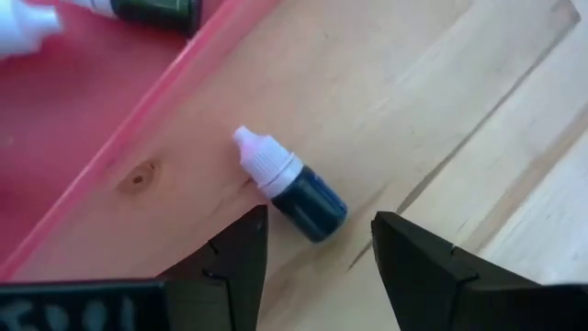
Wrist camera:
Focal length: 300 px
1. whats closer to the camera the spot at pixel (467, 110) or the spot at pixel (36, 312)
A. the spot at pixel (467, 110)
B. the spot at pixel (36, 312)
B
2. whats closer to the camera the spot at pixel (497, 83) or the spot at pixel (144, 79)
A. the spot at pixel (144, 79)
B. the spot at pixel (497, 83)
A
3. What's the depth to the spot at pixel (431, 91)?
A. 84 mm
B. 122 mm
B
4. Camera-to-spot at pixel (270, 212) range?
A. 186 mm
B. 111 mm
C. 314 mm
B
